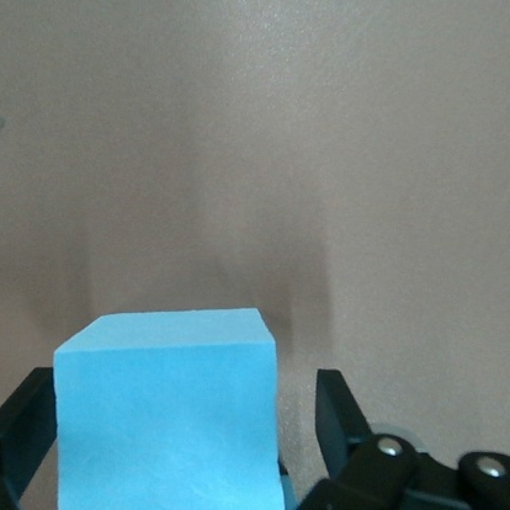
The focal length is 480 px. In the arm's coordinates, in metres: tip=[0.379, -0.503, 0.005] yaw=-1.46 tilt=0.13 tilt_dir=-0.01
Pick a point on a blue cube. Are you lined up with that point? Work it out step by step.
Blue cube: at (166, 407)
Where the gripper would land: (187, 400)
Gap right in the image ≈ -0.003 m
Gap up in the image ≈ 0.013 m
Image right, in the arm's axes = (cos(yaw), sin(yaw)) = (cos(-1.46), sin(-1.46)) = (0.111, -0.994)
Image up, in the arm's axes = (-sin(yaw), cos(yaw)) = (0.994, 0.111)
Move = gap right · image right + gap up · image up = -0.003 · (0.111, -0.994) + 0.013 · (0.994, 0.111) = (0.013, 0.004) m
Goal = tip + move = (0.379, -0.503) + (0.013, 0.004) = (0.392, -0.499) m
Length of the move = √(0.013² + 0.004²) = 0.014 m
Lined up (within 0.02 m)? 0.014 < 0.02, so yes
